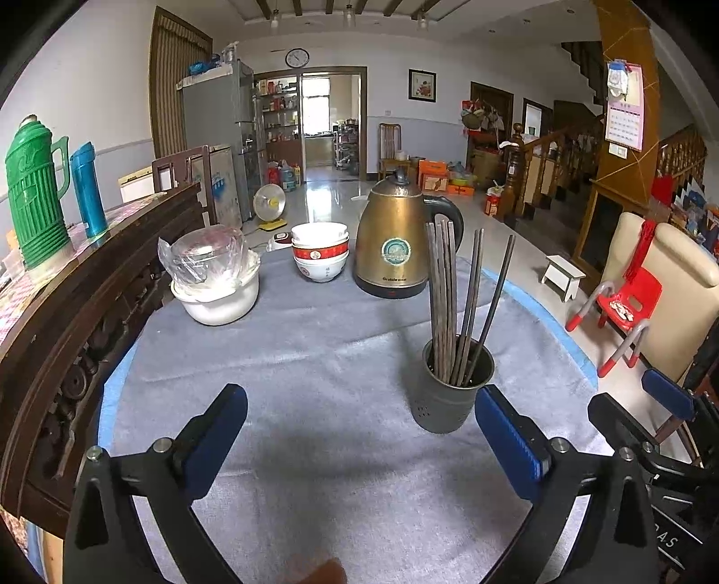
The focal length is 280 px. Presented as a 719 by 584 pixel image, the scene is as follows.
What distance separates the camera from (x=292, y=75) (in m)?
3.06

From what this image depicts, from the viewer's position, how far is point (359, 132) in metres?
3.85

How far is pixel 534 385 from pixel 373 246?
1.194 ft

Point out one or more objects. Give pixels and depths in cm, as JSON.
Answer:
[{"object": "white pot", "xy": [216, 292], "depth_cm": 40.5}, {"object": "desk", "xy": [315, 342], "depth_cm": 43.8}, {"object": "gold kettle", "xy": [396, 243], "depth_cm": 47.2}]

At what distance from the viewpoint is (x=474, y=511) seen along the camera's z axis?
22.0 cm

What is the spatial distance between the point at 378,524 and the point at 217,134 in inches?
118.38

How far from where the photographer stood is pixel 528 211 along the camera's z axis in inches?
101.63

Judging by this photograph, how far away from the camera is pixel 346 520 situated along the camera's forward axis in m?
0.22

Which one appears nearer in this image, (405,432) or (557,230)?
(405,432)

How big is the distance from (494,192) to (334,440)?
3.40m

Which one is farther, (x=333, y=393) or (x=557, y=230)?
(x=557, y=230)

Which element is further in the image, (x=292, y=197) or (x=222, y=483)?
(x=292, y=197)

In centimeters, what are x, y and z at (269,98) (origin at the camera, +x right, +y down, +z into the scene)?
(-140.2, -332.1, 326.2)

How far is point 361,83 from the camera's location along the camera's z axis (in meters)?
3.28

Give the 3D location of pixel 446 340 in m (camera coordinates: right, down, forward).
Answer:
(0.100, 0.037, 0.300)

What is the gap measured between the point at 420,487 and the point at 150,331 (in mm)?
545

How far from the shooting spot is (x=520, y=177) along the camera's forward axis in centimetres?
245.2

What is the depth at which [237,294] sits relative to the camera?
0.44 meters
